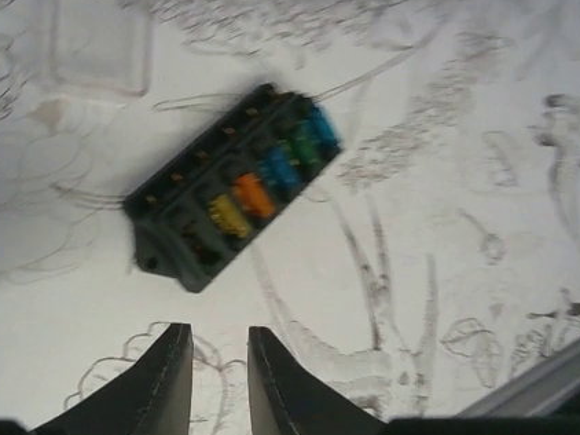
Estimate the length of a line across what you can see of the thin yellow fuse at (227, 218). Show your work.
Real size ≈ 2.0 cm
Edges: (214, 200), (241, 237)
Size in pixels = √((241 - 214)² + (237 - 200)²) = 46 px
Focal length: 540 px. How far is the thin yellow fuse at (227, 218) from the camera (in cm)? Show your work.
Depth = focal length · real size / size in pixels = 540 · 2.0 / 46 = 23.5 cm
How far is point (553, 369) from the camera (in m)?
0.404
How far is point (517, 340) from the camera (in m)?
0.378
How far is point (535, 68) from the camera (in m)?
0.362
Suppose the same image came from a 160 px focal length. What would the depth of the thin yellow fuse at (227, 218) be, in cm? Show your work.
Depth = focal length · real size / size in pixels = 160 · 2.0 / 46 = 7.0 cm
